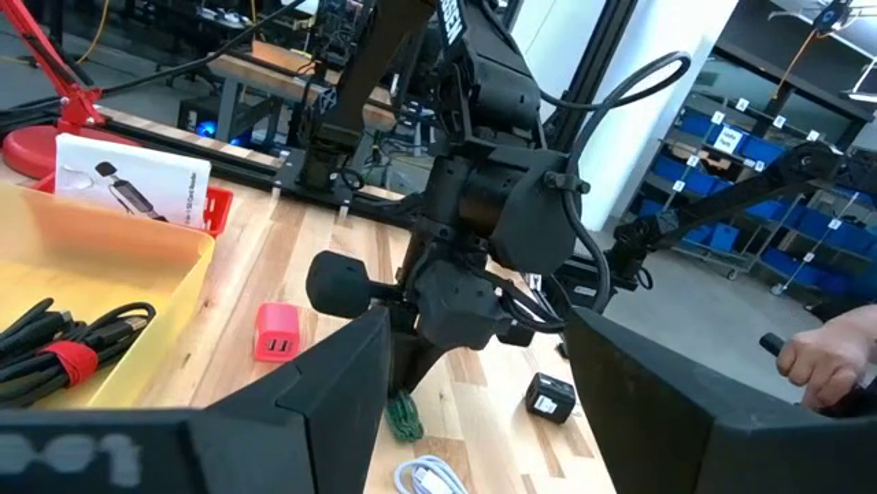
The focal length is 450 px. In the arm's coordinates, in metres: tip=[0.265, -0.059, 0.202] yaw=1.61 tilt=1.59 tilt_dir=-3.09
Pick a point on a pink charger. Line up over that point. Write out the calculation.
Pink charger: at (277, 331)
Spot straight below the gripper: below the picture
Offset right in the picture: about -0.094 m
Offset up in the picture: about 0.226 m
Picture right, in the arm's axes = (cos(yaw), sin(yaw)) = (cos(1.61), sin(1.61)) = (-0.039, 0.999)
Picture up, in the arm's axes = (-sin(yaw), cos(yaw)) = (-0.999, -0.039)
Move = offset right * picture right + offset up * picture up = -0.094 * (-0.039, 0.999) + 0.226 * (-0.999, -0.039) = (-0.222, -0.103) m
Target = tip + move = (0.265, -0.059) + (-0.222, -0.103) = (0.043, -0.162) m
Length of the move = sqrt((-0.222)^2 + (-0.103)^2) = 0.245 m
Lined up already (within 0.02 m)? 0.245 >= 0.02, so no
